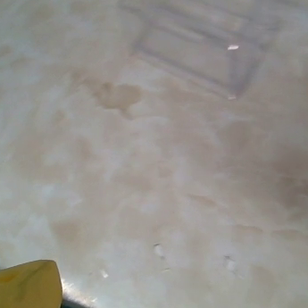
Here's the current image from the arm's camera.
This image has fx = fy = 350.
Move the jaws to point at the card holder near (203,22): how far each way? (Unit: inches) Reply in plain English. Go 0.2 in right and 1.4 in up.
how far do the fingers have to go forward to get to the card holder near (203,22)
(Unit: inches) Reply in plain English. Around 9.4 in forward.
